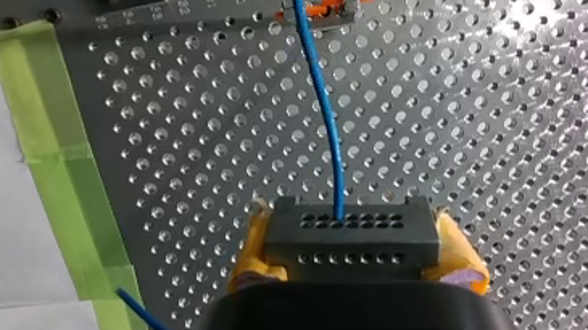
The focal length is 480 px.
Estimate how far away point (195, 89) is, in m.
0.357
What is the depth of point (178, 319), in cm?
40.5
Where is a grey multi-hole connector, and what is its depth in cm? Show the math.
Position in the image: (372, 247)
Edge pixels: (266, 240), (437, 238)
Apparent size = √((437 − 266)² + (240 − 238)²) = 171 px
True size ≈ 4.1 cm
Distance from the camera = focal length × true size ÷ apparent size = 480 × 4.1 ÷ 171 = 11.5 cm
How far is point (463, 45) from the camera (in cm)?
35.4
